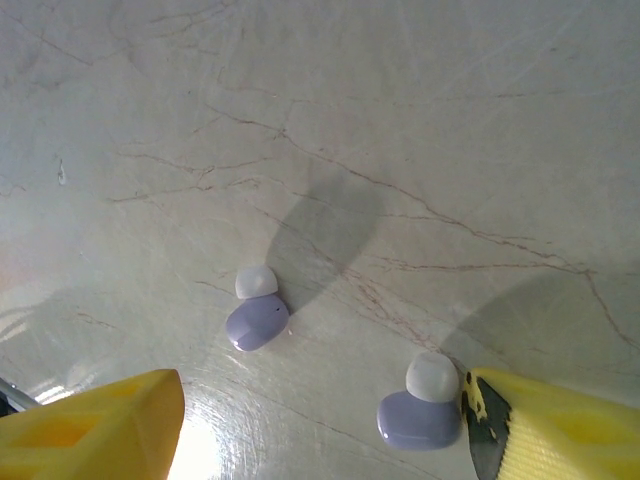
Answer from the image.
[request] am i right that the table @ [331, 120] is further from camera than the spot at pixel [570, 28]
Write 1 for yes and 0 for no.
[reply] 1
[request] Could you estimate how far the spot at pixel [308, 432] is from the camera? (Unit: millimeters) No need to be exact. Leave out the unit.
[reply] 133
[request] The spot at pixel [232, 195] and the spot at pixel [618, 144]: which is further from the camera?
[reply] spot at pixel [232, 195]
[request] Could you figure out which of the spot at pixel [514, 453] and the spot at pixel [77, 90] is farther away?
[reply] spot at pixel [77, 90]
